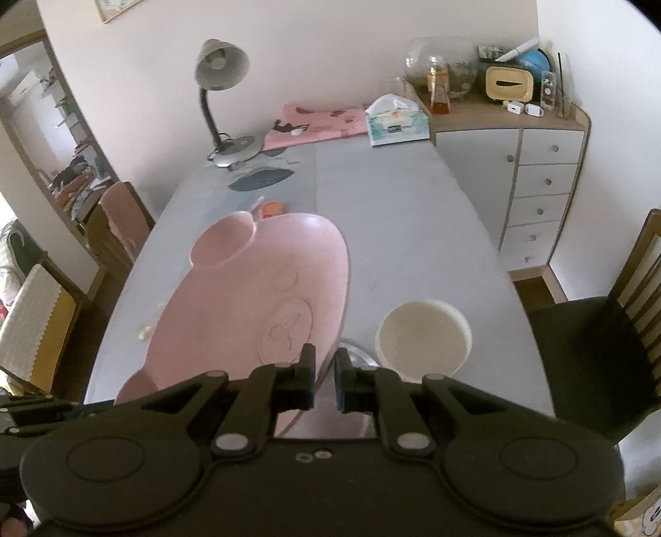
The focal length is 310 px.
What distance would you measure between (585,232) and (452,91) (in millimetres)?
734

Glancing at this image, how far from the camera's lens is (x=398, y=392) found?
0.080 m

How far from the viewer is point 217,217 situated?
2.385ft

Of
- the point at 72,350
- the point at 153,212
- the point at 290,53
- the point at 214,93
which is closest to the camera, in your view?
the point at 290,53

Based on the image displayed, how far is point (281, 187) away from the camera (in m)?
0.742

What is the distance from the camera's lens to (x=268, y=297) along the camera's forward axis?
0.209 m

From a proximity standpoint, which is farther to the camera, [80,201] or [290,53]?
[80,201]

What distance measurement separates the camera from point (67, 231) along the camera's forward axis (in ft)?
5.602

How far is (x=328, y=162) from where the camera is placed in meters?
0.776

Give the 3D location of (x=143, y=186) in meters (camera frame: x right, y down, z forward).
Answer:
(-0.858, -0.450, 1.225)

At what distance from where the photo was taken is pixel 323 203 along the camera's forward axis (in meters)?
0.659

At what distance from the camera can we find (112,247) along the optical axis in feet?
3.387

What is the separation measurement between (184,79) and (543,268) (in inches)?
68.55

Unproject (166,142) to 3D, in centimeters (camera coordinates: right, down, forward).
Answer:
(-66.3, -58.5, 107.0)

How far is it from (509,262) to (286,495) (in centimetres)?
139.9

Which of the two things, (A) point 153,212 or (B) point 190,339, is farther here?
(A) point 153,212

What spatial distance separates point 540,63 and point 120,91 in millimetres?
1608

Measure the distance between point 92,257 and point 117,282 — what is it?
0.340m

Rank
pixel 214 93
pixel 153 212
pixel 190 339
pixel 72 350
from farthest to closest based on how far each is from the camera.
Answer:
1. pixel 72 350
2. pixel 153 212
3. pixel 214 93
4. pixel 190 339

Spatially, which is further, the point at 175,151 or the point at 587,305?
the point at 175,151

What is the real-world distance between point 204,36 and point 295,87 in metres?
0.402

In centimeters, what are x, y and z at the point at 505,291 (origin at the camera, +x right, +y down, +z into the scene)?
(28.2, 1.5, 42.0)

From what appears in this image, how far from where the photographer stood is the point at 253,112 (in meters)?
1.018
